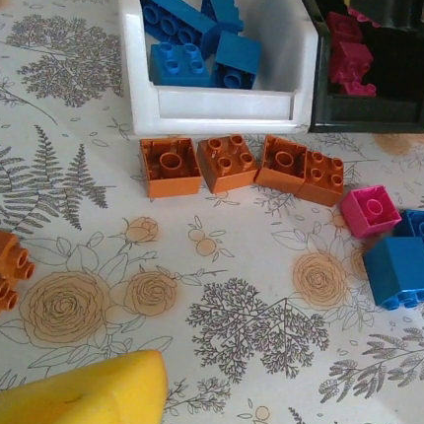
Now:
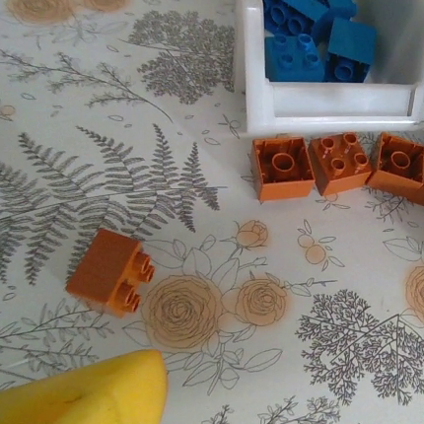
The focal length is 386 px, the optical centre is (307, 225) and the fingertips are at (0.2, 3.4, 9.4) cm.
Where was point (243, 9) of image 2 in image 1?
[122, 15]
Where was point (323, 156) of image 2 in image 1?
[212, 156]
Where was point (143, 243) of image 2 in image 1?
[22, 241]
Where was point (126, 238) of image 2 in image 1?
out of view
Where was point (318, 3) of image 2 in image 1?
[206, 18]
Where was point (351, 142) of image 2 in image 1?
[237, 143]
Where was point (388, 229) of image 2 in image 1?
[276, 222]
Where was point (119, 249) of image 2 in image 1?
out of view
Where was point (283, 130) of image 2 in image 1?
[170, 131]
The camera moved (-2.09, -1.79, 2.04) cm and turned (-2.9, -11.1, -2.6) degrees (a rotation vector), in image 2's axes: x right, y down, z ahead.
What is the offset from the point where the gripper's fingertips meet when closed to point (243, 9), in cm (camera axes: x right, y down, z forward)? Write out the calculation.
In image 1: (122, 15)
Lens distortion: small
With the camera's turn undone = (122, 15) rotated by (2.9, 11.1, 2.6) degrees = (213, -2)
Shift in x = 213 - 243 = -30 px
Pixels from centre = 213 - 307 = -94 px
Depth = (focal length * move right - pixels from centre * move ahead) / shift = (386 * (-2.09) - (-94) * 2.04) / (-30) = (-806.74 - (-191.76)) / (-30) = -614.98 / (-30) = 20.5 cm
Right of the camera = (x - centre x) * depth / focal length = (243 - 307) * 20.5 / 386 = -3.4 cm
Down from the camera = (y - centre y) * depth / focal length = (9 - 225) * 20.5 / 386 = -11.5 cm
From the fingertips = (right, down, depth) - fingertips = (-3.4, -11.5, 20.5) - (0.2, 3.4, 9.4) = (-3.6, -14.9, 11.1) cm
Would closing now pinch that exact spot? no
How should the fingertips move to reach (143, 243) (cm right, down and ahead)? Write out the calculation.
In image 1: (22, 241)
Lens distortion: small
With the camera's turn undone = (22, 241) rotated by (2.9, 11.1, 2.6) degrees = (124, 211)
Shift in y = 211 - 243 = -32 px
Pixels from centre = 211 - 225 = -14 px
Depth = (focal length * move down - pixels from centre * move ahead) / shift = (386 * (-1.79) - (-14) * 2.04) / (-32) = (-690.94 - (-28.56)) / (-32) = -662.38 / (-32) = 20.7 cm
Right of the camera = (x - centre x) * depth / focal length = (143 - 307) * 20.7 / 386 = -8.8 cm
Down from the camera = (y - centre y) * depth / focal length = (243 - 225) * 20.7 / 386 = 1.0 cm
From the fingertips = (right, down, depth) - fingertips = (-8.8, 1.0, 20.7) - (0.2, 3.4, 9.4) = (-9.0, -2.4, 11.3) cm
Would closing now pinch that exact spot? no
